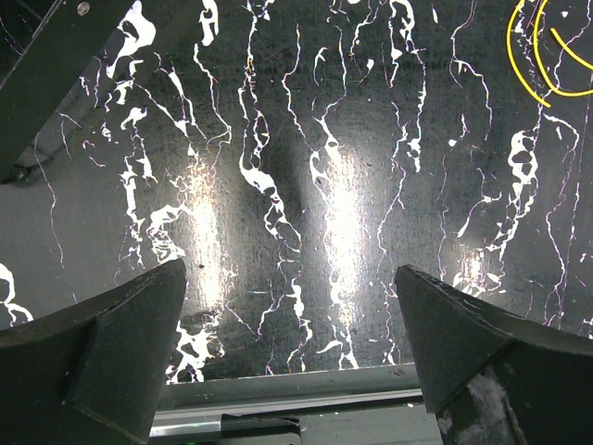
Question: how far away is the surface at <473, 405> from the camera in this shot
(in inches) Leave out the unit.
Answer: 3.5

Question: How much distance separates the camera from the surface at <496, 139>? (in inches) Leave out the unit.
Answer: 11.5

Question: So is the surface at <507, 215> further from the camera than 6 inches, would you say? Yes or no?
Answer: yes

Question: Compute the depth of the surface at <267, 274> in camera coordinates. (in inches) Leave out the unit.
Answer: 11.9

Question: how far away is the surface at <313, 179> from the camera in this shot
(in inches) Leave out the unit.
Answer: 11.4

Question: Depth reading at the surface at <440, 145>? (in inches) Leave out the unit.
Answer: 11.4

Question: What depth does the camera see the surface at <177, 197> at? (in inches) Leave out the unit.
Answer: 11.2

